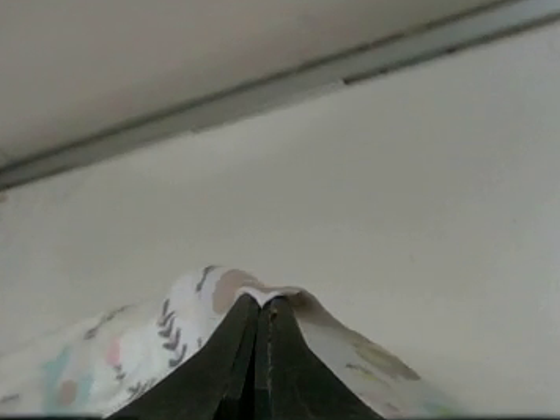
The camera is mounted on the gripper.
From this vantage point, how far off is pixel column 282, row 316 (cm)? 12.1cm
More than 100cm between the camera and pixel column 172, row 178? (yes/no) no
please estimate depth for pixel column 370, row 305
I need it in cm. 52.9cm
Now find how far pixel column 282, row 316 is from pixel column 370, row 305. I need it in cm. 42.0cm
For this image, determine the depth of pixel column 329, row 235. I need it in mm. 567mm
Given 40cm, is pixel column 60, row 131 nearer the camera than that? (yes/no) no
